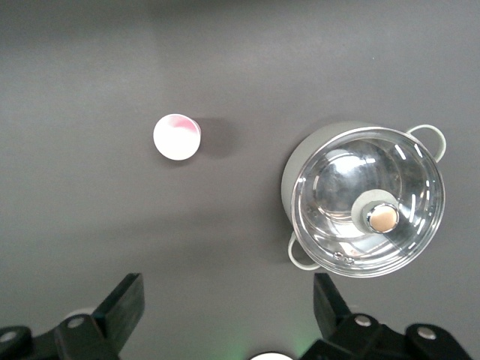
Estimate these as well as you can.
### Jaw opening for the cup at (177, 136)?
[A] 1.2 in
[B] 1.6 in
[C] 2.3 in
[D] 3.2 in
D

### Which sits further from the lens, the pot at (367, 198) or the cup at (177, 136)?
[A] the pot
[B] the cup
B

